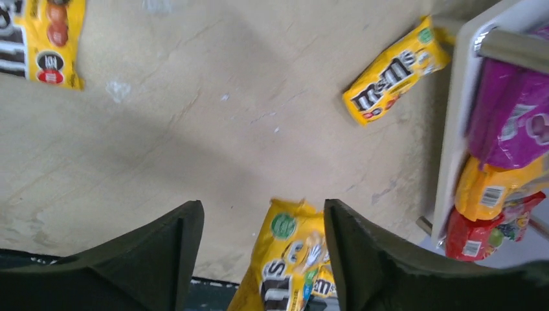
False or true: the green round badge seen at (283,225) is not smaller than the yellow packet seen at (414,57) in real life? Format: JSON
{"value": "false"}
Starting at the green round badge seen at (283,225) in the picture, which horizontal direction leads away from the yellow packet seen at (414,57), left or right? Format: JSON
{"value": "left"}
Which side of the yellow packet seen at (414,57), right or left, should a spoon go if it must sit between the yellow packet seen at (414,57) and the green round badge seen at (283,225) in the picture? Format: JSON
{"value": "left"}
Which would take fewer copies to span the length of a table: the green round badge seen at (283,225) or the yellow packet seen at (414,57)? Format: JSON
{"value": "the yellow packet"}
